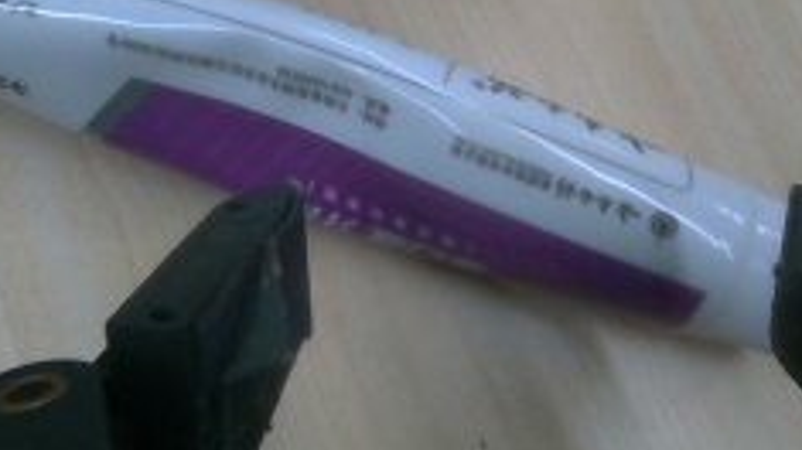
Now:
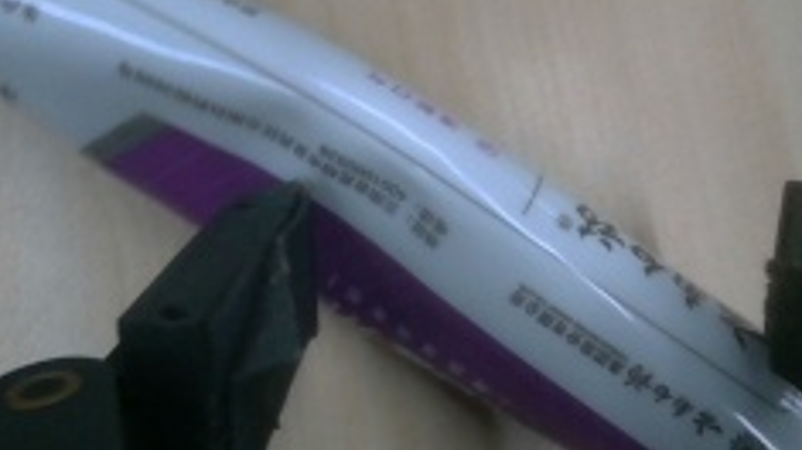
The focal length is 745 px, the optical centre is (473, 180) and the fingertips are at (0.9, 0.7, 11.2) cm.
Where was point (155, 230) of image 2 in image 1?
[148, 197]
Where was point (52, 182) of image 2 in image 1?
[58, 177]
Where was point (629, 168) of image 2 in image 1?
[532, 75]
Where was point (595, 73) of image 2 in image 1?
[489, 14]
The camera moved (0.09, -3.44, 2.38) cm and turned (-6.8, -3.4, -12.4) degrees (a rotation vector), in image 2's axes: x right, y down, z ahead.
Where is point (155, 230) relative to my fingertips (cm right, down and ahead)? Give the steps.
Same point in image 1: (148, 197)
Lens distortion: small
Corrected for the turn = (148, 197) rotated by (6.8, 3.4, 12.4) degrees = (210, 45)
Parallax in y = 45 − 230 = -185 px
Pixels from centre = 45 − 180 = -135 px
Depth = (focal length × move down − pixels from centre × move ahead) ÷ parallax = (745 × (-3.44) − (-135) × 2.38) ÷ (-185) = (-2562.8 − (-321.3)) ÷ (-185) = -2241.5 ÷ (-185) = 12.1 cm
Right of the camera = (x − centre x) × depth ÷ focal length = (155 − 473) × 12.1 ÷ 745 = -5.2 cm
Down from the camera = (y − centre y) × depth ÷ focal length = (230 − 180) × 12.1 ÷ 745 = 0.8 cm
Offset = (right, down, depth) − fingertips = (-5.2, 0.8, 12.1) − (0.9, 0.7, 11.2) = (-6.1, 0.1, 0.9) cm
Is that point where the fingertips would close? no
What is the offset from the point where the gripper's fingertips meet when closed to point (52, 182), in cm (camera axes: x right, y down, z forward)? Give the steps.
Same point in image 1: (58, 177)
Lens distortion: small
Corrected for the turn = (58, 177) rotated by (6.8, 3.4, 12.4) degrees = (128, 7)
Parallax in y = 7 − 182 = -175 px
Pixels from centre = 7 − 180 = -173 px
Depth = (focal length × move down − pixels from centre × move ahead) ÷ parallax = (745 × (-3.44) − (-173) × 2.38) ÷ (-175) = (-2562.8 − (-411.74)) ÷ (-175) = -2151.06 ÷ (-175) = 12.3 cm
Right of the camera = (x − centre x) × depth ÷ focal length = (52 − 473) × 12.3 ÷ 745 = -7.0 cm
Down from the camera = (y − centre y) × depth ÷ focal length = (182 − 180) × 12.3 ÷ 745 = 0.0 cm
Offset = (right, down, depth) − fingertips = (-7.0, 0.0, 12.3) − (0.9, 0.7, 11.2) = (-7.9, -0.7, 1.1) cm
Is that point where the fingertips would close? no
